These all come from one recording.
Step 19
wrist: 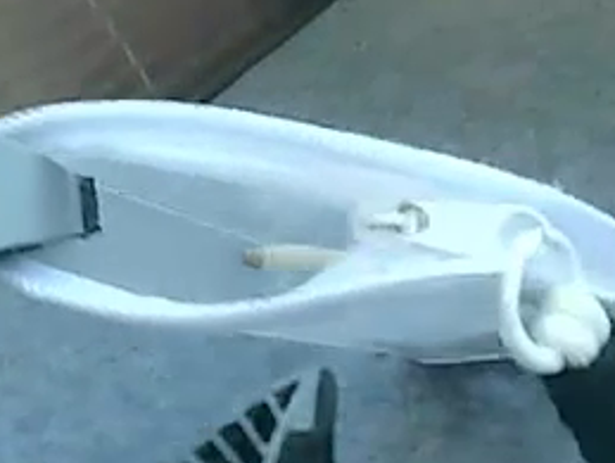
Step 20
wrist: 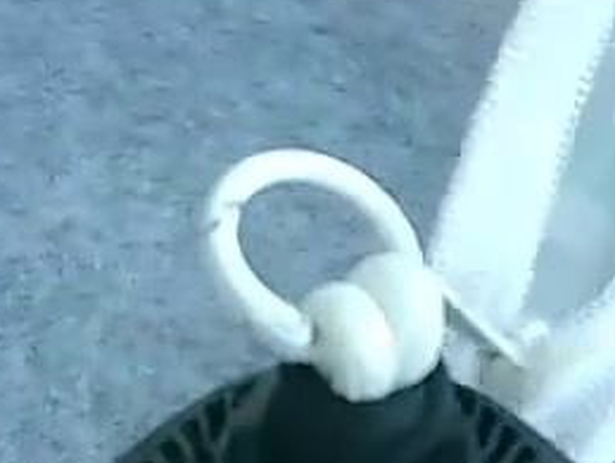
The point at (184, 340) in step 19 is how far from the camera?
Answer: Around 49.5 centimeters.
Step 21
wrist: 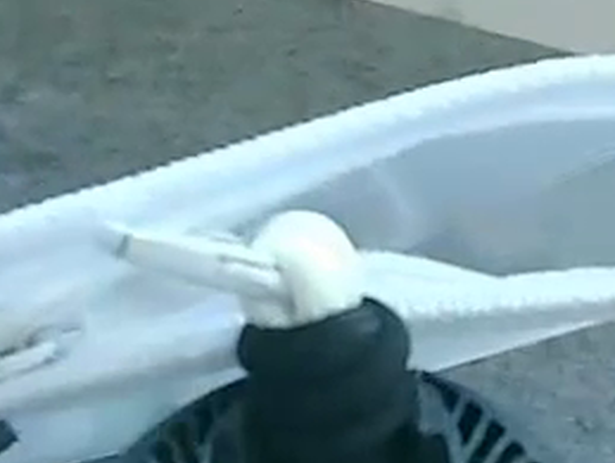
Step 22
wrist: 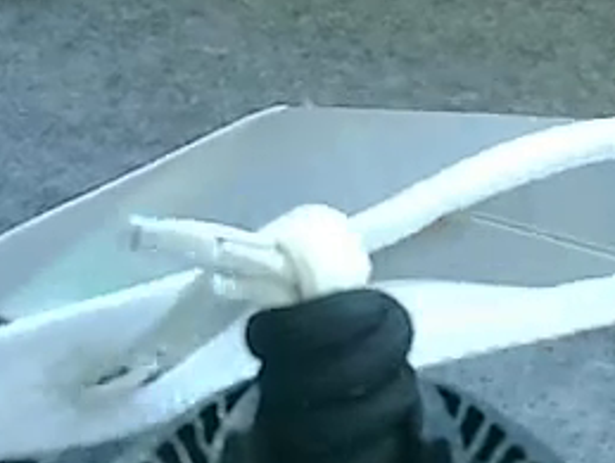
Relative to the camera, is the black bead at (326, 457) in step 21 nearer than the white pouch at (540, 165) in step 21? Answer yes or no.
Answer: yes
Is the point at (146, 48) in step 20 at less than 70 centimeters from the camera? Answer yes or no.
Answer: yes
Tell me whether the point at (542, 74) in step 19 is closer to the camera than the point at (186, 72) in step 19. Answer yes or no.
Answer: yes
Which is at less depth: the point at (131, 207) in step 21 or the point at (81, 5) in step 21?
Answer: The point at (131, 207) in step 21 is closer.
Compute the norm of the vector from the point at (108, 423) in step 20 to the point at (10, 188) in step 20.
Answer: It comes to 8.9 centimeters.
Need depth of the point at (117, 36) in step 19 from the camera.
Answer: That's 73.5 centimeters.
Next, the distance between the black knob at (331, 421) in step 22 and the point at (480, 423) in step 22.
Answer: Looks like 1.8 centimeters.
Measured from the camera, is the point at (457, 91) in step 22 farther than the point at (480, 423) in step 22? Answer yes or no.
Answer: yes
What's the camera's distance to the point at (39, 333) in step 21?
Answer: 13.0 centimeters from the camera.
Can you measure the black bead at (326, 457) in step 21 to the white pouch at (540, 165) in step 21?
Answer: My estimate is 5.7 centimeters.
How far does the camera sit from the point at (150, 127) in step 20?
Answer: 33.9 centimeters from the camera.
